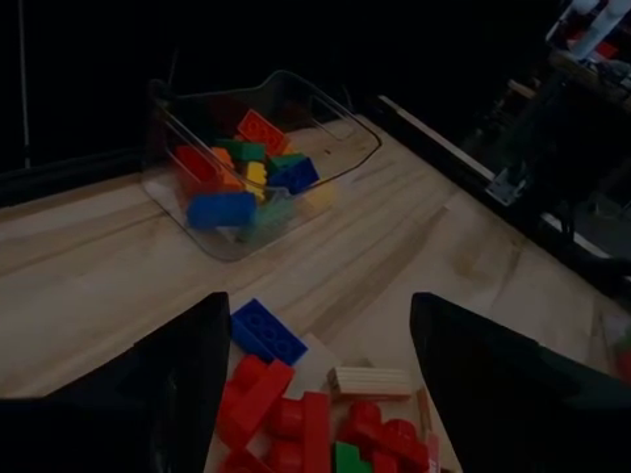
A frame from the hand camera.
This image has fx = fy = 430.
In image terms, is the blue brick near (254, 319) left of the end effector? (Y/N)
Y
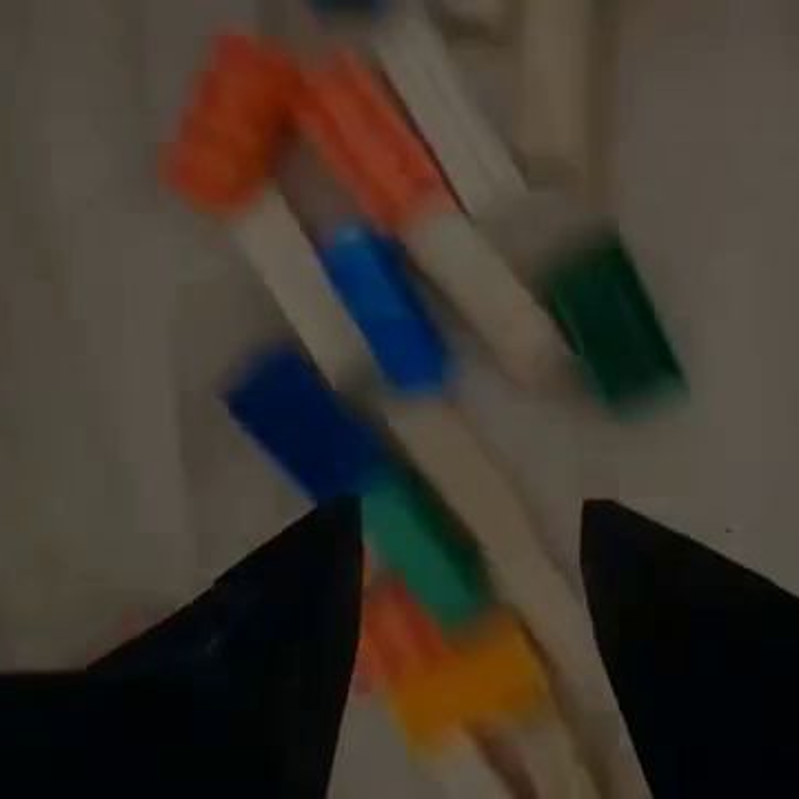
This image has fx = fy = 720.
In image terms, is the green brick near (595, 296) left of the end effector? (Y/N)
N
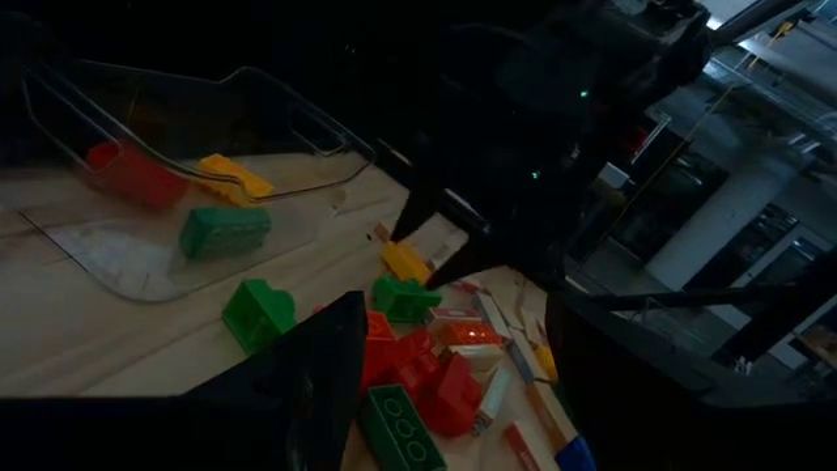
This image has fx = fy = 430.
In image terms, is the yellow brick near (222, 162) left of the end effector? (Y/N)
Y
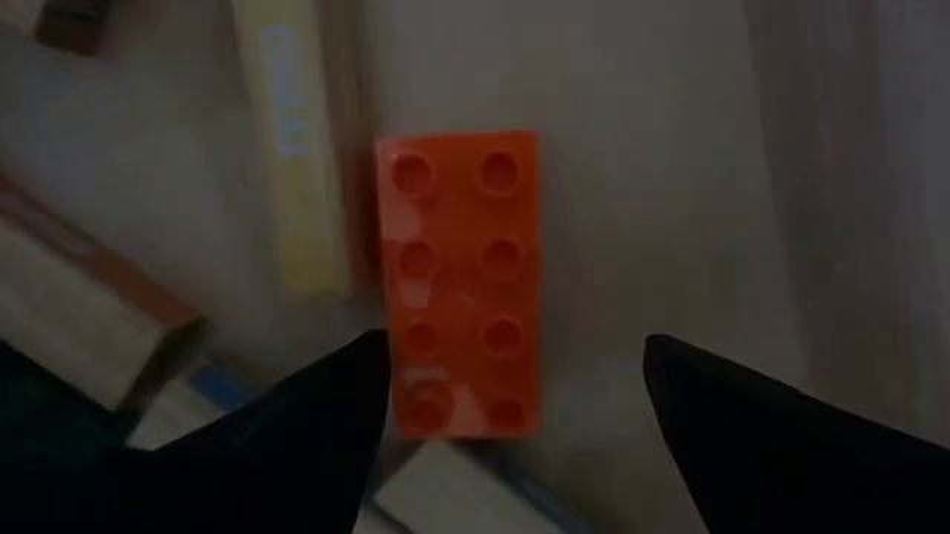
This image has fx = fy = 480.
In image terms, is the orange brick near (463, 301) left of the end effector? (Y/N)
Y
